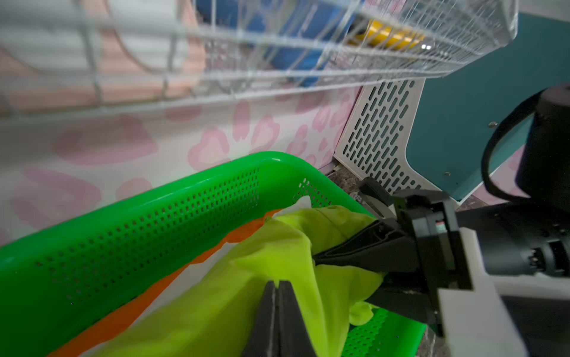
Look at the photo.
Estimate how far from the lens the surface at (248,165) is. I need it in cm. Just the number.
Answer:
28.6
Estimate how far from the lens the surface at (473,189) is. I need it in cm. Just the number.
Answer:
32.2
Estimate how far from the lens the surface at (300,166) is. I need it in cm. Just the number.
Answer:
31.7
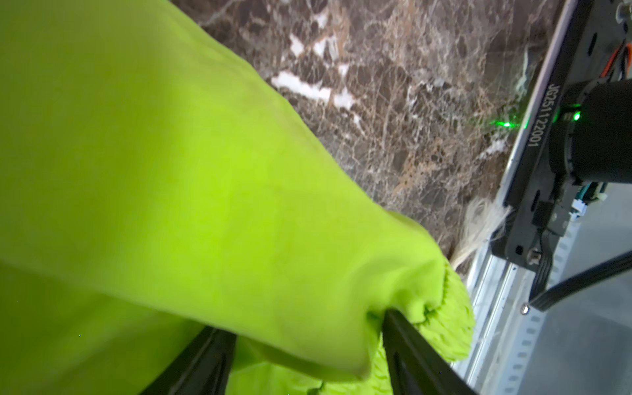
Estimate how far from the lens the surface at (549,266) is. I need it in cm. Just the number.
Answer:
16.6
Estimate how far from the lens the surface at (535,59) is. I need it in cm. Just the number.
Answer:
14.6
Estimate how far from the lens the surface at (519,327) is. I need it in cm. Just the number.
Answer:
19.0
